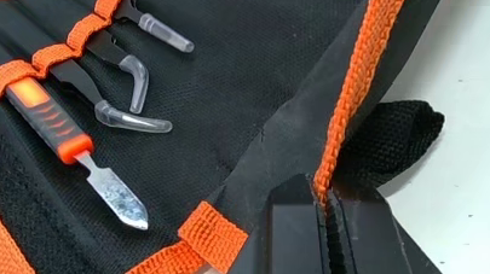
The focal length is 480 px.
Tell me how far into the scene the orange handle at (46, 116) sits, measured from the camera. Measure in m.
0.148 m.

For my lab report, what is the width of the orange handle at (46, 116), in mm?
About 11 mm, judging by the image.

